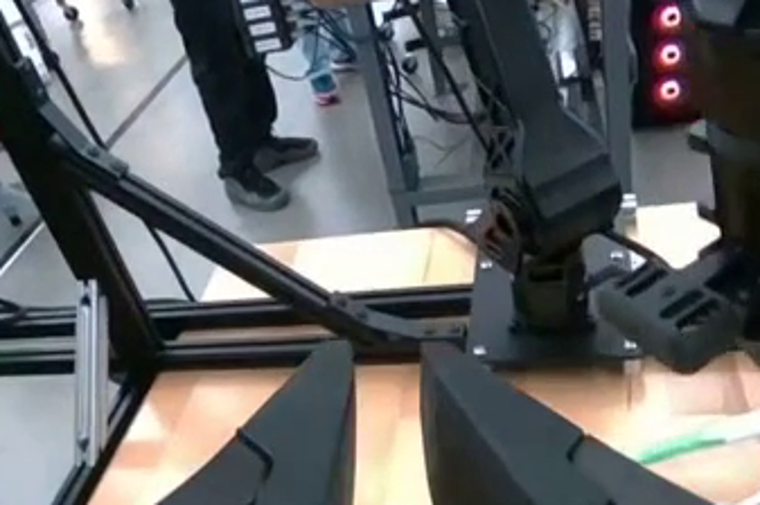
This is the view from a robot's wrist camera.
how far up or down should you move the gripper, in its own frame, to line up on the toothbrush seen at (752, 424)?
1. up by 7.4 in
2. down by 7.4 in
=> 2.
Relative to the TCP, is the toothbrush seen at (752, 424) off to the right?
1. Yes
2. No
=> 1.
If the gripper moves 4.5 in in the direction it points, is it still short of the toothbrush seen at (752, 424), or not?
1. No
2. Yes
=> 2.
